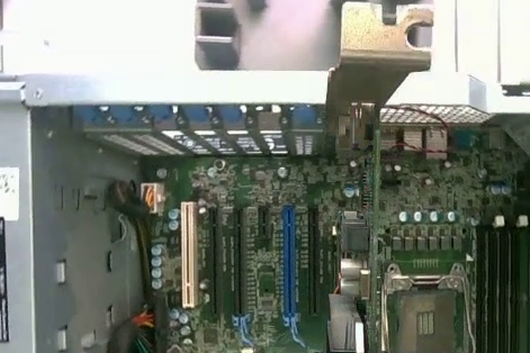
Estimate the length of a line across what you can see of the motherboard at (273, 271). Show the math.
Real span ≈ 28.3 cm
Endpoints: (152, 271), (490, 271)
Apparent span = 490 − 152 = 338 px
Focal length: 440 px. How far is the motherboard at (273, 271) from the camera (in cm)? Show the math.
Depth = focal length × real span / apparent span = 440 × 28.3 / 338 = 36.8 cm
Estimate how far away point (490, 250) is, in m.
0.379
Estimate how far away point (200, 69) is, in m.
0.388
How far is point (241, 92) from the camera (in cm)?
22.1
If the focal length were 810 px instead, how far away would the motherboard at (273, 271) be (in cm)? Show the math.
Depth = focal length × real span / apparent span = 810 × 28.3 / 338 = 67.8 cm
